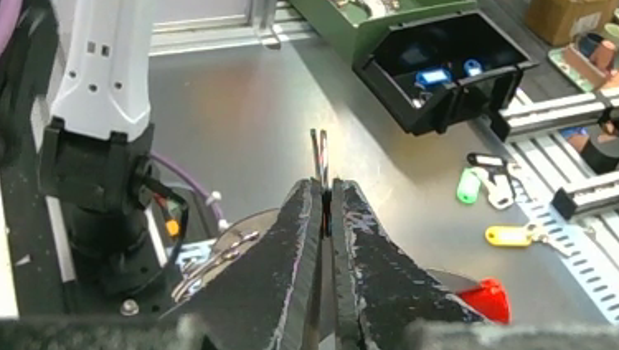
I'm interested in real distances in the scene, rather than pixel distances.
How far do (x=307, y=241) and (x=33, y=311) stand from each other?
548 mm

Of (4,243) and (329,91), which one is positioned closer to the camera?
(4,243)

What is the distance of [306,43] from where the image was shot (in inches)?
35.72

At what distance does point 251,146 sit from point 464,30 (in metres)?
0.328

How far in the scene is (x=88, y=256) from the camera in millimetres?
629

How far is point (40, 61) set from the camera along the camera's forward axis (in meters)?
0.302

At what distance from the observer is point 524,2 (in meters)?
2.760

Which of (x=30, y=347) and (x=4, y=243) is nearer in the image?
(x=30, y=347)

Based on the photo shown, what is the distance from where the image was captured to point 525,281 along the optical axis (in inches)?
27.62

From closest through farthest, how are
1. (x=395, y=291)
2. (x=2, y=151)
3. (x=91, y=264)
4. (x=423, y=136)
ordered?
(x=395, y=291), (x=2, y=151), (x=91, y=264), (x=423, y=136)

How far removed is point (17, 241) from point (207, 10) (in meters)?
0.379

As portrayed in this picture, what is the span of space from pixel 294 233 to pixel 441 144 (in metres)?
0.724

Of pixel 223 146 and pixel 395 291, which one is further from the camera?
pixel 223 146

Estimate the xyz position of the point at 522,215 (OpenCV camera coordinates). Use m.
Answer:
(0.228, 0.042, 0.762)

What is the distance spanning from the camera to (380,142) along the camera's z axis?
80.4 centimetres

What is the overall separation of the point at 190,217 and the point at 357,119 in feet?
0.784

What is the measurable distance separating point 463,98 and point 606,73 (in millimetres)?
1823

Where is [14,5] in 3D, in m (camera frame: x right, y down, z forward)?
(-0.112, -0.065, 0.271)

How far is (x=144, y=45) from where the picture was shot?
504mm

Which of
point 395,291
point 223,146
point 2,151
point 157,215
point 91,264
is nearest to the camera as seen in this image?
point 395,291

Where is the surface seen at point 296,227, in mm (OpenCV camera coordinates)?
(-2, 8, 113)

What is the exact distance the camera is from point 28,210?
0.665m

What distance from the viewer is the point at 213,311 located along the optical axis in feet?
0.265
